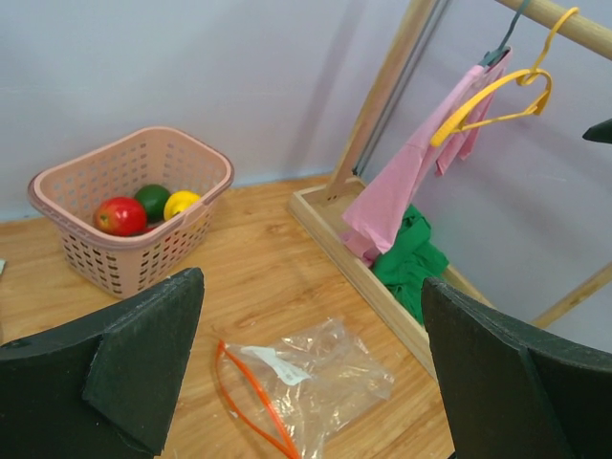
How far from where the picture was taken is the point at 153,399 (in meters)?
0.105

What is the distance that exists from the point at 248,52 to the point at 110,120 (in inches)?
11.11

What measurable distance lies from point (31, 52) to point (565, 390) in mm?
695

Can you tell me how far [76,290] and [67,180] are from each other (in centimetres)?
18.0

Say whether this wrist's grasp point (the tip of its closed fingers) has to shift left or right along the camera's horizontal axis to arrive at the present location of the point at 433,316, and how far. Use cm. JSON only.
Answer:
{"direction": "right", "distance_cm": 4.3}

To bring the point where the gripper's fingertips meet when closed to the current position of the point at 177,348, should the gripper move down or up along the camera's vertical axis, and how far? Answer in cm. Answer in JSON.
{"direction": "down", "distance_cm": 2.0}

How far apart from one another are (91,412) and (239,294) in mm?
642

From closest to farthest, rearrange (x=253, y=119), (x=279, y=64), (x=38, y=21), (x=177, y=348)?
1. (x=177, y=348)
2. (x=38, y=21)
3. (x=279, y=64)
4. (x=253, y=119)

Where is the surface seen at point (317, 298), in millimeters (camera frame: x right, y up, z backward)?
(12, -133, -759)

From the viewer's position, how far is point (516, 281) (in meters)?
0.875

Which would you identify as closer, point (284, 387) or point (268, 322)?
point (284, 387)

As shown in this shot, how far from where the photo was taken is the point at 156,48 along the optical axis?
611 mm

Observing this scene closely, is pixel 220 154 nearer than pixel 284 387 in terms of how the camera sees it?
No

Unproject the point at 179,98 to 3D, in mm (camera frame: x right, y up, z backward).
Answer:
(-249, 253, -696)

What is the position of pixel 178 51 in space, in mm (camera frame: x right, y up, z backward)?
(-229, 312, -634)

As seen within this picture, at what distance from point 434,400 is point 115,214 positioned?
2.167 ft

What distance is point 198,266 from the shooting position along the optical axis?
721mm

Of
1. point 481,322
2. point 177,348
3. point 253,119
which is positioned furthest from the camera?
point 253,119

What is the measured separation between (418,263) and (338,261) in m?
0.190

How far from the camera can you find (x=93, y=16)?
1.744ft

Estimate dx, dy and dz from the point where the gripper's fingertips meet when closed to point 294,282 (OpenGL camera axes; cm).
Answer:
(-3.6, -8.3, -62.1)

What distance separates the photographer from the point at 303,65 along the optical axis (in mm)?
803

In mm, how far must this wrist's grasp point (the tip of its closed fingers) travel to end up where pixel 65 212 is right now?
477

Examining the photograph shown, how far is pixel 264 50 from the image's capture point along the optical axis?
72.4 cm

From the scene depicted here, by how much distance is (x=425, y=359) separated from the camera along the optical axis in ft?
2.362

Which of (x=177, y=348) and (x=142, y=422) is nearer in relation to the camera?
(x=142, y=422)

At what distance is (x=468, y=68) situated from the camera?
0.850 meters
